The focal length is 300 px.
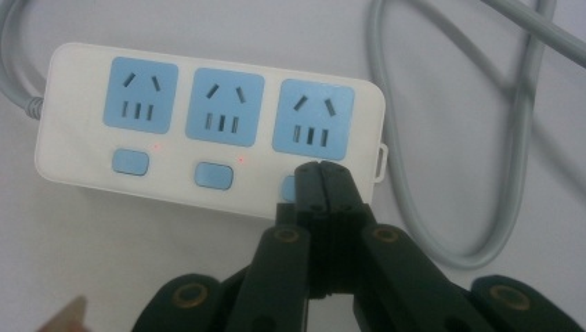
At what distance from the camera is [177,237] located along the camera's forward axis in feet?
0.56

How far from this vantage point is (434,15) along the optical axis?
0.17 meters

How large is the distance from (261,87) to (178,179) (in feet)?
0.19

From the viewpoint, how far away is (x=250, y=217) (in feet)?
0.55

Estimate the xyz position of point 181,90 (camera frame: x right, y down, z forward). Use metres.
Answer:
(-0.053, -0.036, 0.143)

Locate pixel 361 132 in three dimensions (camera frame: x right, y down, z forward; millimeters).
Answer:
(32, -15, 137)

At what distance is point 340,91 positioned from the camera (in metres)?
0.14

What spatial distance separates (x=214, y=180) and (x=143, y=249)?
7.2cm

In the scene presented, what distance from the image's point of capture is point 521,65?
0.529ft

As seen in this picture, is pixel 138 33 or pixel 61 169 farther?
pixel 138 33

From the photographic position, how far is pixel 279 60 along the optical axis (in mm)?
172

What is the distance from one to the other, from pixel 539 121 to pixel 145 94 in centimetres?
20.3

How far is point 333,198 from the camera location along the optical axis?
0.09 metres

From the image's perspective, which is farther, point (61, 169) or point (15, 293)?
point (15, 293)

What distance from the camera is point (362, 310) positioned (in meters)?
0.07

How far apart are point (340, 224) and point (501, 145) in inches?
5.19

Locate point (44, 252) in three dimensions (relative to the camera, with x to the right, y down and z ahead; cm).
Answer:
(-14.6, 5.1, 17.6)

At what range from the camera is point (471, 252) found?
16.1cm

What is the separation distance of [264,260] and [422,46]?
6.09 inches

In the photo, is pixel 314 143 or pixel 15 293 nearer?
pixel 314 143

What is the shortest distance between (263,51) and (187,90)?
5.4cm
